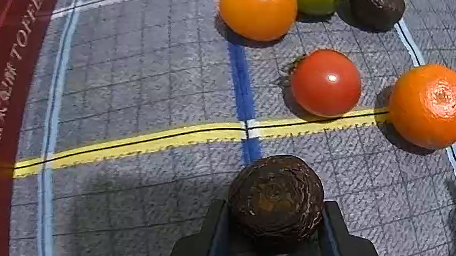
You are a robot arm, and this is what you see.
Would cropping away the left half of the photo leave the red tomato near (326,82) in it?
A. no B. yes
B
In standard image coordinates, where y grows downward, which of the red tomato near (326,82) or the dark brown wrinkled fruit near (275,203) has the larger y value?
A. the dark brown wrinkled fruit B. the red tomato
A
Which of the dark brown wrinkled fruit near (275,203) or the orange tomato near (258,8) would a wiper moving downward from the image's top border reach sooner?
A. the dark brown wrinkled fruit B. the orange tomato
B
